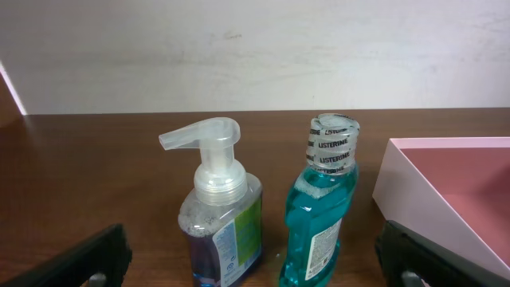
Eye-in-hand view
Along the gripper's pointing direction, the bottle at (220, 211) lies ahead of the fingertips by 3.2 inches.
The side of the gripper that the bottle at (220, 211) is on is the left.
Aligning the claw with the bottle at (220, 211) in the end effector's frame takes 1.0 inches left and 2.3 inches down.
